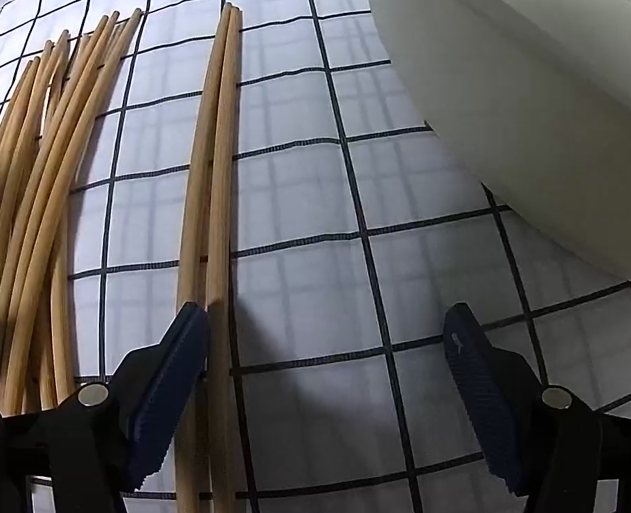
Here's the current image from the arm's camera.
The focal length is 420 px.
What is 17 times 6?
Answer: It's 102
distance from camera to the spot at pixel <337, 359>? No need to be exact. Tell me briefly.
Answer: Depth: 13 cm.
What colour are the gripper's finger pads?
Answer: The finger pads are dark blue.
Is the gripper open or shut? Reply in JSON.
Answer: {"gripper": "open"}
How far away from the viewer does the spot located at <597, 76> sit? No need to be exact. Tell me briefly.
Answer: 6 cm from the camera.
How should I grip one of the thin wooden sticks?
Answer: Gently, across its narrow width
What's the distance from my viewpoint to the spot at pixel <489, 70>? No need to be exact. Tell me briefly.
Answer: About 8 cm.
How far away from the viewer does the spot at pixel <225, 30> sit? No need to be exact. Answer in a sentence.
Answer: It's roughly 18 cm from the lens.
